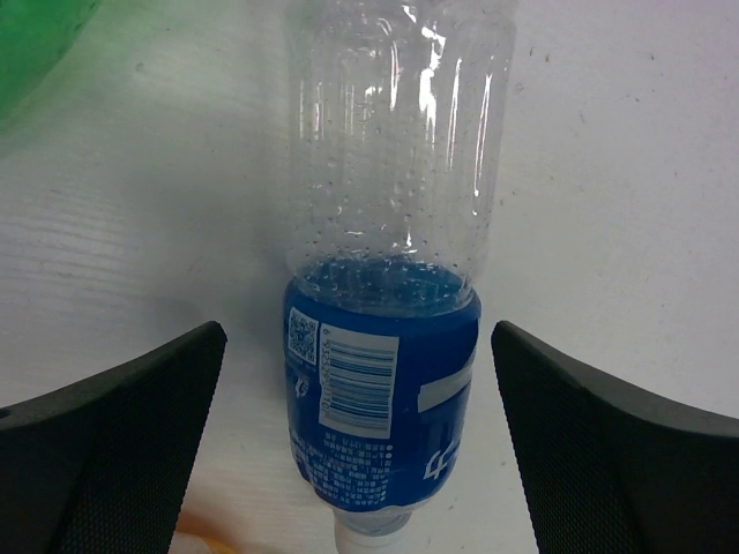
Question: Fingertips to the blue label: how far in cm? Leave out the unit.
Answer: 2.4

Question: How far forward is the blue-labelled bottle at (398, 81), measured from the fingertips along where the gripper points in cm? Leave out the unit.
Answer: 8.1

Question: Need the left-right offset of the blue-labelled bottle at (398, 81) wrt the fingertips. Report lengths in cm. Leave out the unit. Use signs: + is right.
Answer: 1.7

Question: find the forward offset of the green bottle at (39, 29) from the fingertips along the tool axis
Report lengths in cm. Leave out the unit.
Answer: 3.9

